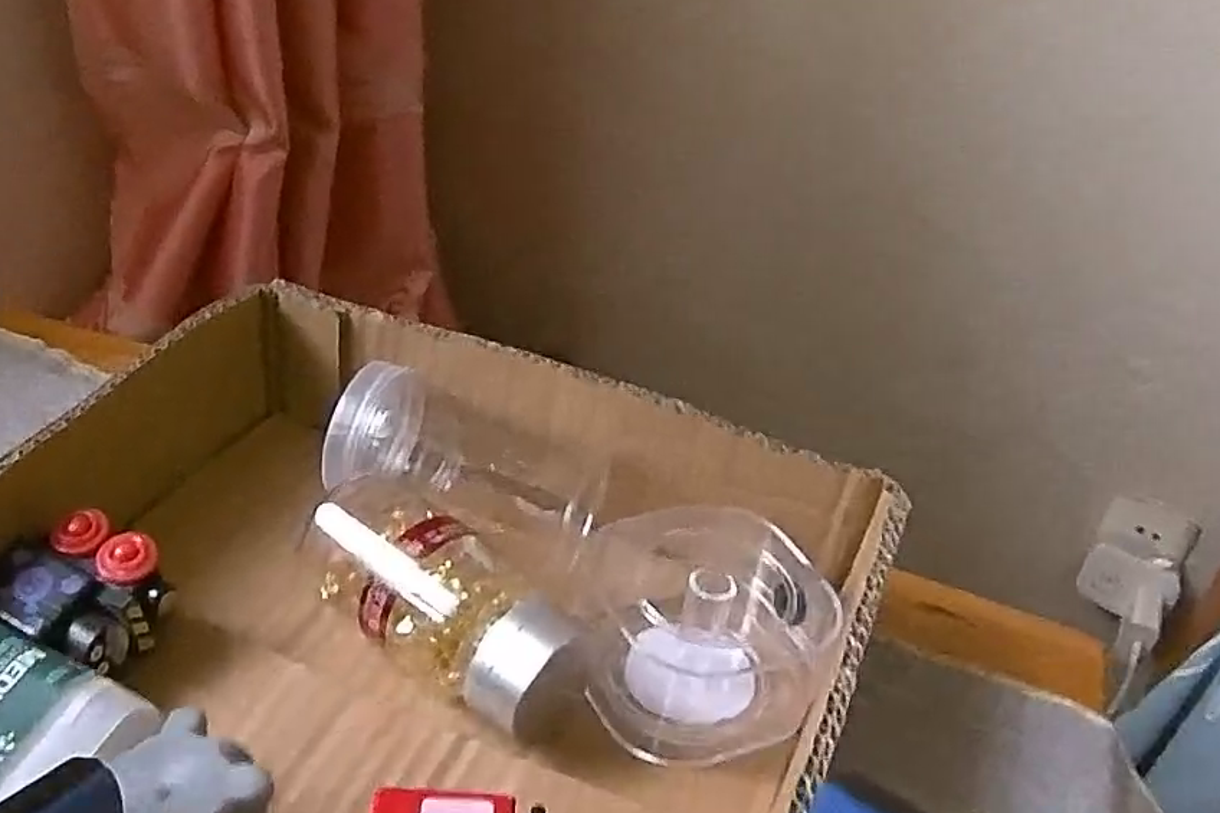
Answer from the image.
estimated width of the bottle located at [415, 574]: 46mm
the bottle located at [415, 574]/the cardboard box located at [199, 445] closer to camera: The bottle
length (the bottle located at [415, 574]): 99mm
